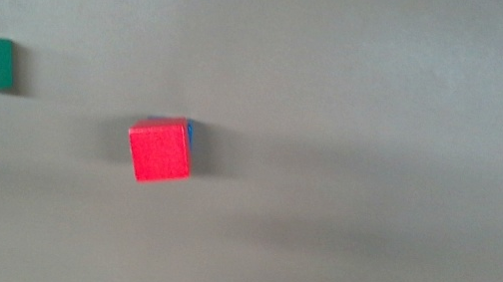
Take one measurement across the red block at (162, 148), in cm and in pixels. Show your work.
True size: about 5.3 cm
Opposite edges: (131, 151), (188, 147)
Apparent size = sqrt((188 - 131)^2 + (151 - 147)^2) = 57 px
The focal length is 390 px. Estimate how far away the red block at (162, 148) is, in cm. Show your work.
Depth = focal length * true size / apparent size = 390 * 5.3 / 57 = 36.3 cm
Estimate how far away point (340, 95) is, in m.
0.419
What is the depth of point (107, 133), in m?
0.432
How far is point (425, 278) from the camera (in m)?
0.489
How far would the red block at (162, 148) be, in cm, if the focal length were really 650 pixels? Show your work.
Depth = focal length * true size / apparent size = 650 * 5.3 / 57 = 60.4 cm
